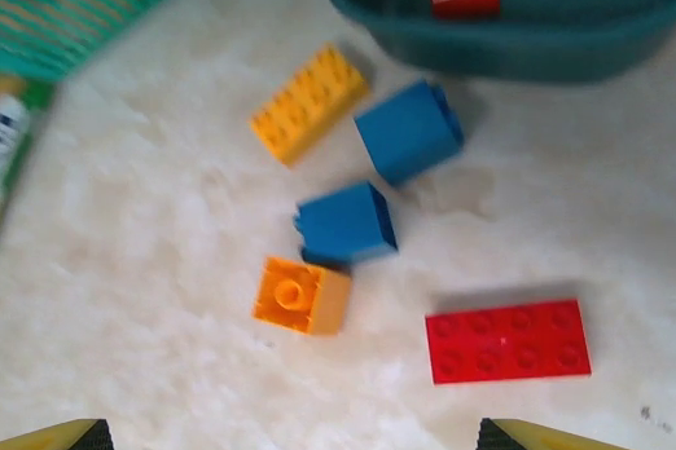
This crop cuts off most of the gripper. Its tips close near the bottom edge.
- gripper lateral delta to the tilted blue brick at x=409, y=131: Right: 2.2 in.
- gripper lateral delta to the long yellow-orange brick at x=310, y=102: Right: 0.4 in.
- gripper lateral delta to the flat red brick at x=508, y=340: Right: 3.6 in.
- Own-frame vertical fingertip shift toward the long yellow-orange brick at x=310, y=102: Up.
- fingertips to the small orange brick at x=302, y=295: 5.7 in.
- the tilted blue brick at x=409, y=131 up/down offset (gripper frame): Up: 0.8 in.
- the tilted blue brick at x=409, y=131 z distance from camera: 9.4 in.
